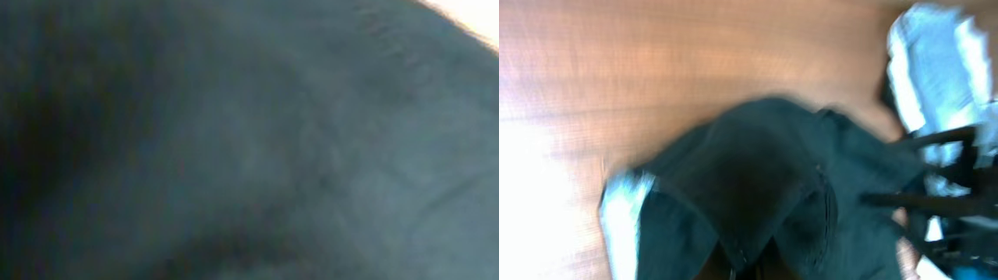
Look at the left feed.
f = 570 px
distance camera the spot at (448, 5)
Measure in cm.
25.5cm.
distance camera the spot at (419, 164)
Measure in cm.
23.5cm.
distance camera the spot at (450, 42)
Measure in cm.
24.5cm.
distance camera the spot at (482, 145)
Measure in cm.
23.0cm.
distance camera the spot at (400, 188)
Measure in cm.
23.4cm.
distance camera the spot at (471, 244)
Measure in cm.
21.8cm.
